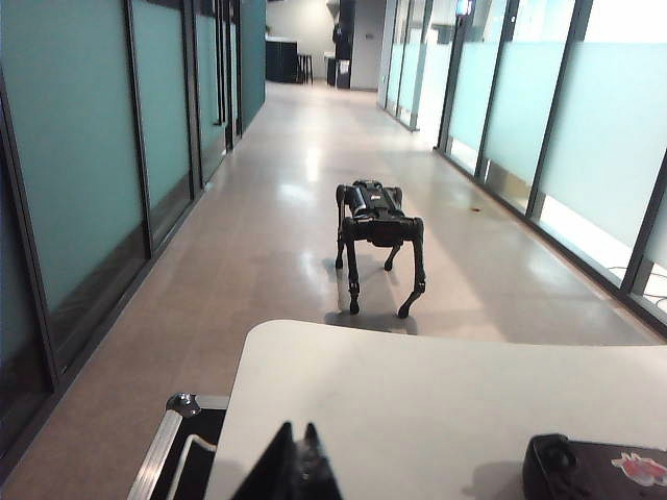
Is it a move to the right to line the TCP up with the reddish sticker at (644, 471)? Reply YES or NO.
YES.
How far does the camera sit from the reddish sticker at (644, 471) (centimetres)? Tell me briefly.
40.4 cm.
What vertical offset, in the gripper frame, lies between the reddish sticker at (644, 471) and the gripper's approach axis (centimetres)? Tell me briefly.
Estimate: 28.1 cm down.
